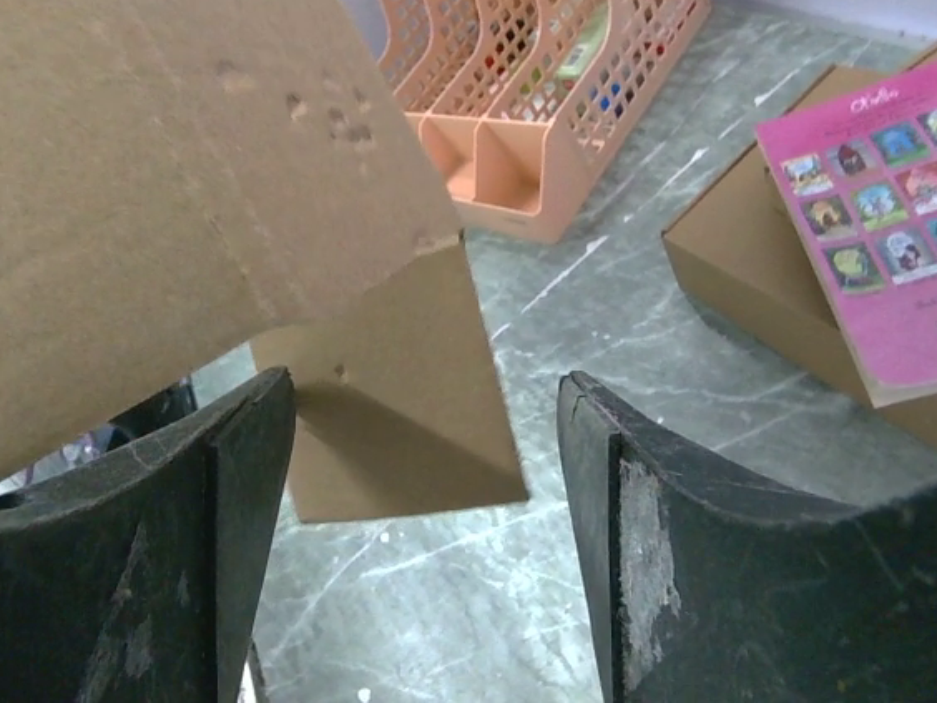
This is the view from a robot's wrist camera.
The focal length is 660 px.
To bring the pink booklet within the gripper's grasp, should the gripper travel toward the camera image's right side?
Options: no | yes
yes
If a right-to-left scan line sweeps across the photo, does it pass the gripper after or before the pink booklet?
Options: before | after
after
